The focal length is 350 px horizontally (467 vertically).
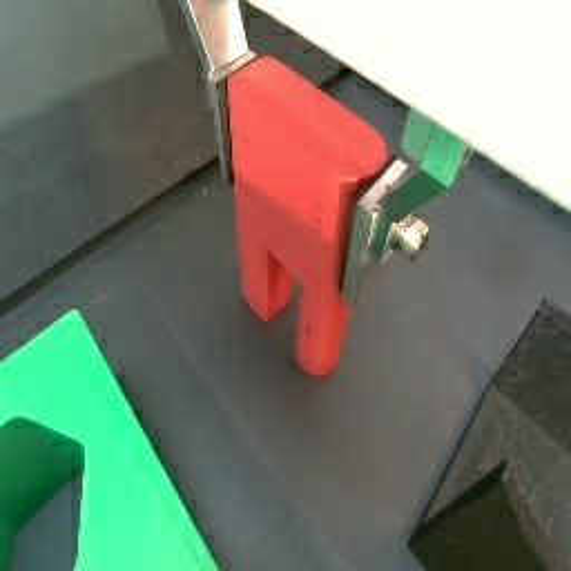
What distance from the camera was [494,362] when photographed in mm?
191

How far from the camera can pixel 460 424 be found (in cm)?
17.4

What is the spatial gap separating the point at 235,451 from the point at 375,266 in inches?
3.70

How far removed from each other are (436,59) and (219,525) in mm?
150

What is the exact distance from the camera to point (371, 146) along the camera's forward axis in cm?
11.2

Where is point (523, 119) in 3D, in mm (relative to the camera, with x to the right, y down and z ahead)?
(44, -22, 62)

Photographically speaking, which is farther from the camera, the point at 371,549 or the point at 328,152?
the point at 371,549

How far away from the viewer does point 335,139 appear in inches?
4.41

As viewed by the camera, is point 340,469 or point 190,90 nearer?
point 340,469

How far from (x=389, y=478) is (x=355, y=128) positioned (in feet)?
0.39

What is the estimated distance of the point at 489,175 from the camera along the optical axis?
26.7 cm

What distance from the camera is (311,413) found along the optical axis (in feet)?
0.57

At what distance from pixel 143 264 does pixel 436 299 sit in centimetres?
18.1

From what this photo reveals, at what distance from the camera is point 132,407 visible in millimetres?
174

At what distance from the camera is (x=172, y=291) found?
0.683 feet

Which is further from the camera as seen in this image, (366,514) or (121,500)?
(366,514)

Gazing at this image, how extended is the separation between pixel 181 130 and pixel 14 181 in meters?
0.10

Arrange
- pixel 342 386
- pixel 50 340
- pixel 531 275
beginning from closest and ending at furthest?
pixel 50 340, pixel 342 386, pixel 531 275

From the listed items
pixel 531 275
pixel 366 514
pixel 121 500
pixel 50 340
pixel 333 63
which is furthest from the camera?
pixel 333 63

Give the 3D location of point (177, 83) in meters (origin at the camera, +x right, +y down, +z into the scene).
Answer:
(-0.070, -0.104, 0.239)

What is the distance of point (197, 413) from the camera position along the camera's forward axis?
0.17 metres

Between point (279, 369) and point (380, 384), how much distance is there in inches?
2.10

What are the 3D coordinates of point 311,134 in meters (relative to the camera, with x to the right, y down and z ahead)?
(0.011, -0.037, 0.113)
